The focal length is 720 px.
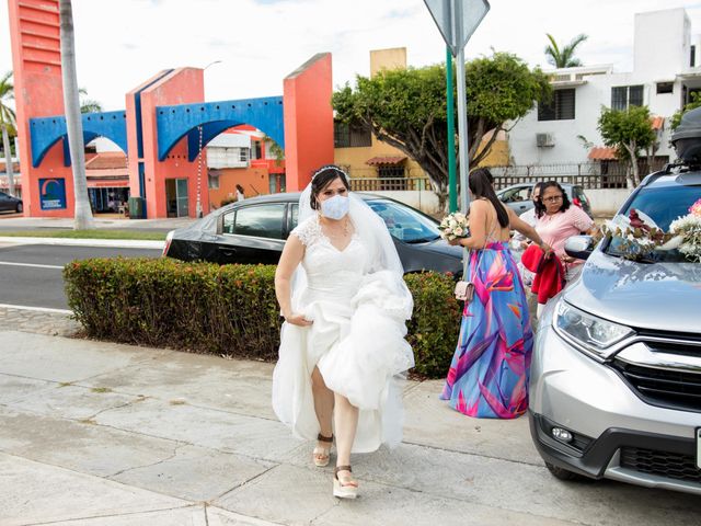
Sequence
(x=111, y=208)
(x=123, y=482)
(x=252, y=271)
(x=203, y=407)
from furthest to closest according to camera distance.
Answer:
1. (x=111, y=208)
2. (x=252, y=271)
3. (x=203, y=407)
4. (x=123, y=482)

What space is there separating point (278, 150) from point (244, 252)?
34.5 m

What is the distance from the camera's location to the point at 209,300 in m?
6.97

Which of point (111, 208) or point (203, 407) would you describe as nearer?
point (203, 407)

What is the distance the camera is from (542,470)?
4117 mm

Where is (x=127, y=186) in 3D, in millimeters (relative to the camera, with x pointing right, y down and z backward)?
(-12752, -4355, -41250)

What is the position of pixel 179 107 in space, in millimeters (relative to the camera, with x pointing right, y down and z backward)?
(-7300, -6600, -30703)

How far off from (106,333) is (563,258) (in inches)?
190

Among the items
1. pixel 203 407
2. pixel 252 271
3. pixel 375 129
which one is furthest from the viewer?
pixel 375 129

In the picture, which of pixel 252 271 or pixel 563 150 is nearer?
pixel 252 271

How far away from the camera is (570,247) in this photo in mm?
4641

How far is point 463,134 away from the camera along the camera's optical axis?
5.33m

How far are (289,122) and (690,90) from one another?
742 inches

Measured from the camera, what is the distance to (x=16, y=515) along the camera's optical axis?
3.68 metres

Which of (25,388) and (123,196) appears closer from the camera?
(25,388)

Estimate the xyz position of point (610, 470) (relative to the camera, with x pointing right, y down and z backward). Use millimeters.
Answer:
(1176, 938, -3260)

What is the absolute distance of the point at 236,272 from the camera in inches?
268

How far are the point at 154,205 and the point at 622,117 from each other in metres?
20.2

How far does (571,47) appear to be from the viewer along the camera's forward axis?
4747cm

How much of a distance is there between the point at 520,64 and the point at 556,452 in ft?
83.7

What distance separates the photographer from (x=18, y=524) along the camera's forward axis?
11.7 ft

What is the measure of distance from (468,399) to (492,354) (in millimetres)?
368

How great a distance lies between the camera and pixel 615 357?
128 inches
